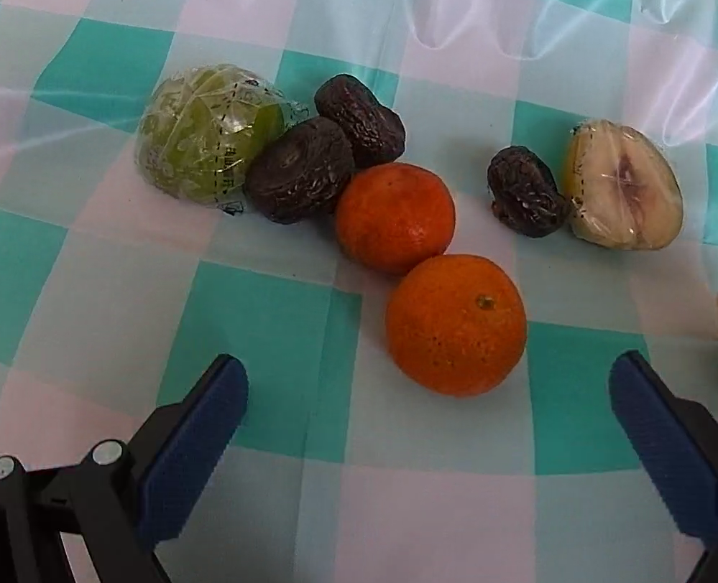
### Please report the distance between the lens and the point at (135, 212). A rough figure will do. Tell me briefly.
Maybe 152 millimetres.

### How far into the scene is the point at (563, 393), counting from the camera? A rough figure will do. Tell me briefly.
Approximately 137 millimetres.

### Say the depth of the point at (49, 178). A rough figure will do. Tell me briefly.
Depth: 151 millimetres.

